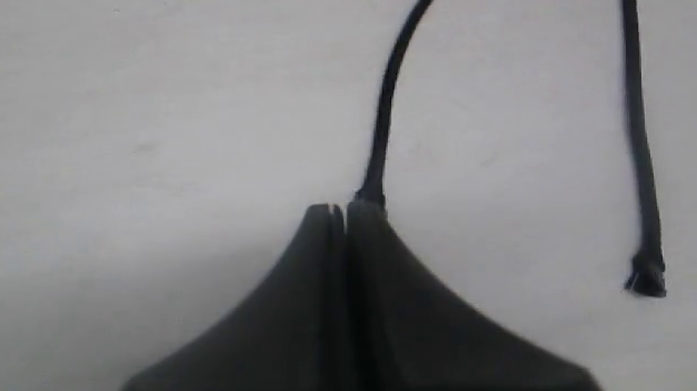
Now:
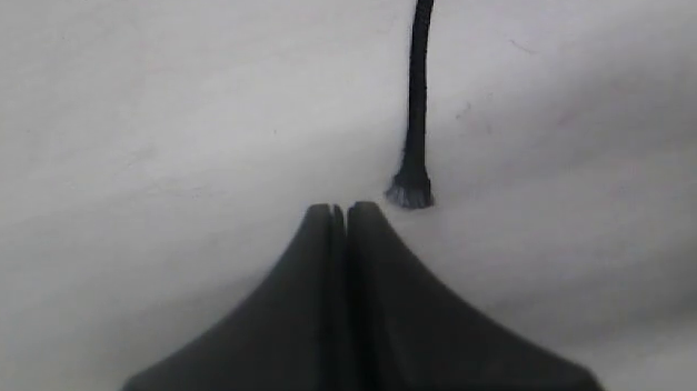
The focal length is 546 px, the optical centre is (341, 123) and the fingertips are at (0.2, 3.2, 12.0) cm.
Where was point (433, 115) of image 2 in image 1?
[391, 147]
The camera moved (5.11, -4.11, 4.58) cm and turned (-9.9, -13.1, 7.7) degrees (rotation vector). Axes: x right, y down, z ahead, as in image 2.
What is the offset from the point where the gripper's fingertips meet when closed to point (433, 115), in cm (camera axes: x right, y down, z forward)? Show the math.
Match in image 1: (391, 147)
Lens distortion: small
Corrected for the turn = (391, 147) rotated by (9.9, 13.1, -7.7) degrees = (519, 35)
Disparity in x = 519 − 433 = 86 px
Pixels from centre = 519 − 341 = 178 px
Depth = (focal length × move right − pixels from centre × move ahead) ÷ disparity = (546 × 5.11 − 178 × 4.58) ÷ 86 = (2790.06 − 815.24) ÷ 86 = 1974.82 ÷ 86 = 23.0 cm
Right of the camera = (x − centre x) × depth ÷ focal length = (433 − 341) × 23.0 ÷ 546 = 3.9 cm
Down from the camera = (y − centre y) × depth ÷ focal length = (115 − 123) × 23.0 ÷ 546 = -0.3 cm
Offset = (right, down, depth) − fingertips = (3.9, -0.3, 23.0) − (0.2, 3.2, 12.0) = (3.7, -3.5, 11.0) cm
Is that point where the fingertips would close? no
